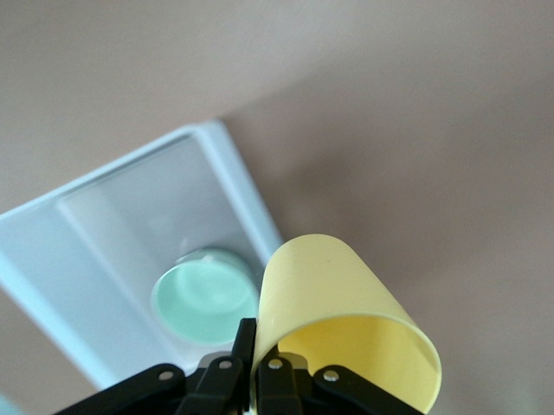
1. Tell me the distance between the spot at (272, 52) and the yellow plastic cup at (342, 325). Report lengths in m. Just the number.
0.260
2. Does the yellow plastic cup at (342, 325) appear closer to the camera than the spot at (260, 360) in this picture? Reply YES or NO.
NO
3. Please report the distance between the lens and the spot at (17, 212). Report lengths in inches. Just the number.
14.7
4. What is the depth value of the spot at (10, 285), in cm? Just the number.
38.9
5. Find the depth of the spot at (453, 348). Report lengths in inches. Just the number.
18.5
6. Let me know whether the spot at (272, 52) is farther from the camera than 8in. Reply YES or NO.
YES
